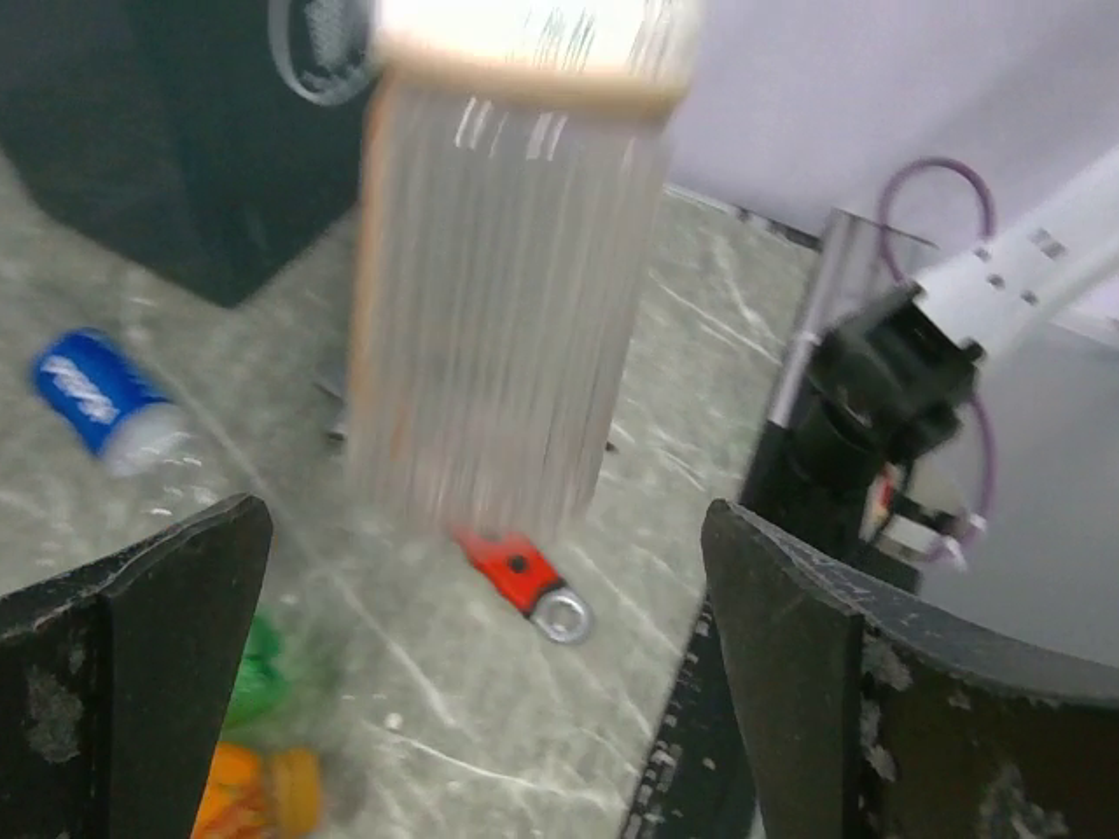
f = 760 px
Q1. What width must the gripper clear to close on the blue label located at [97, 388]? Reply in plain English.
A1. I'd put it at 0.049 m.

